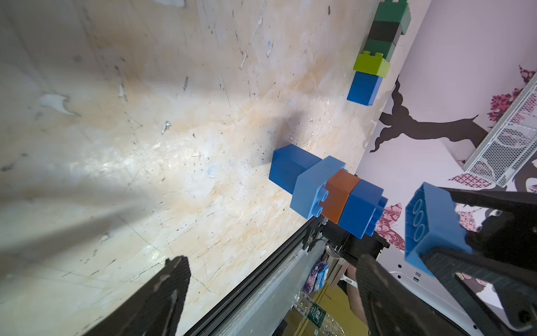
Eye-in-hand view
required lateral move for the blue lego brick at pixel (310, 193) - Right.
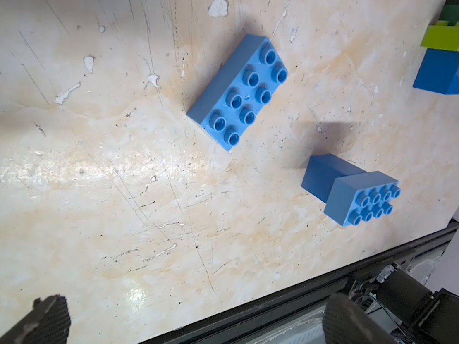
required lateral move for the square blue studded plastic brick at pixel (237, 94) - Right.
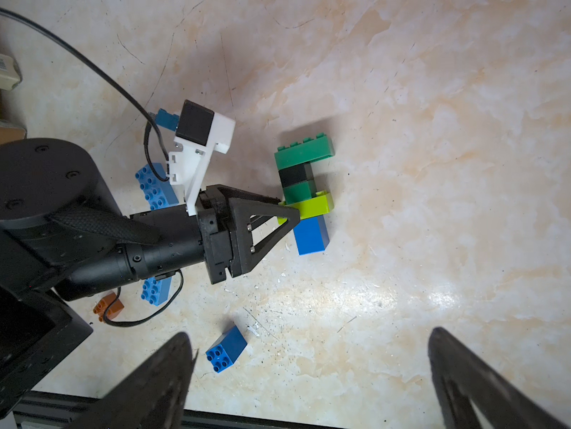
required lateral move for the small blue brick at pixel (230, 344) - Left.
